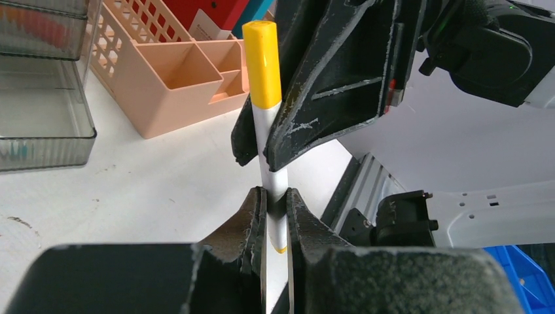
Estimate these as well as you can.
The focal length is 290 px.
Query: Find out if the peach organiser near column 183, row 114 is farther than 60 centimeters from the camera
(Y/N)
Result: N
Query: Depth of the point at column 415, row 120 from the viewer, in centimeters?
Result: 60.7 centimeters
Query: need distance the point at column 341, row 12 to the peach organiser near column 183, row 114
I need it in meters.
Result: 0.272 meters
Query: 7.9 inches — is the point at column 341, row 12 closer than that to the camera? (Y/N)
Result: Y
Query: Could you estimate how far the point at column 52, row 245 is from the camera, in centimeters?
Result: 24.3 centimeters
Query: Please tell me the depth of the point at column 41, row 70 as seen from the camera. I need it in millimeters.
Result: 302 millimeters
